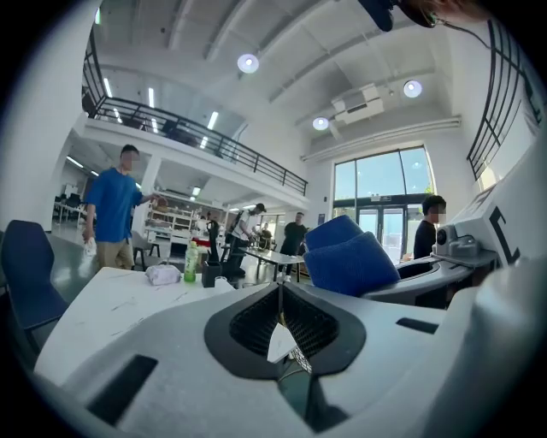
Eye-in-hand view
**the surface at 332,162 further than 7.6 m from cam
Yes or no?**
No

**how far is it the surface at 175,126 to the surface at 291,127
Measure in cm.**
447.2 cm

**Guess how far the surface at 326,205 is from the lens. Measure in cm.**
476.5 cm

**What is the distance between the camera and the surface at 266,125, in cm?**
429.8 cm

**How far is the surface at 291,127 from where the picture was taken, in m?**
5.001 m

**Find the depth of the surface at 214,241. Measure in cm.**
169.0 cm

